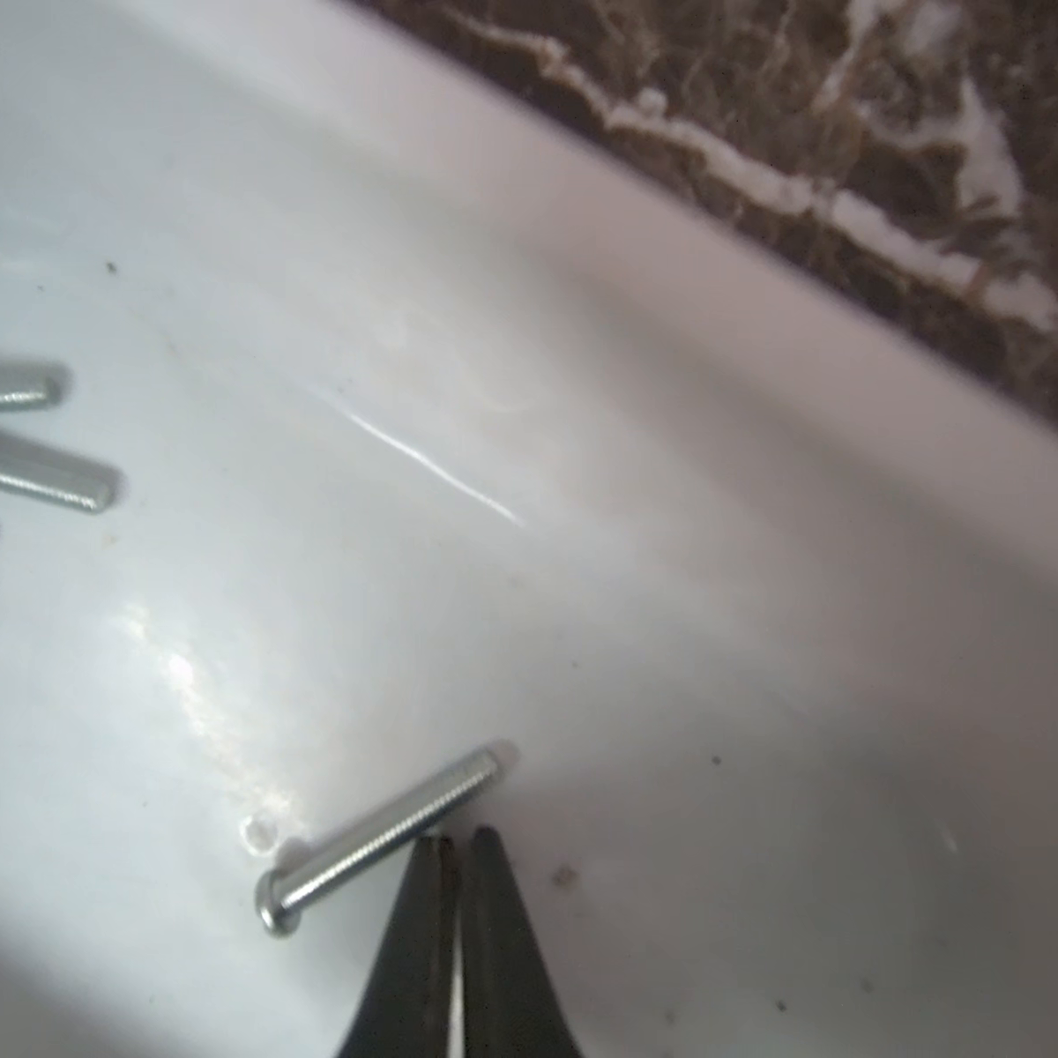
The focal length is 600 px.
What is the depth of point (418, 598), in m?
0.096
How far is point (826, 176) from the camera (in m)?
0.092
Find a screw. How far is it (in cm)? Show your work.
Location: (287, 890)
Edges: (260, 916), (485, 748)
Size in pixels = √((485 - 260)² + (916 - 748)²) = 281 px
True size ≈ 4.6 cm
Depth = focal length × true size / size in pixels = 600 × 4.6 / 281 = 9.8 cm
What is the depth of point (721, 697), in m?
0.093
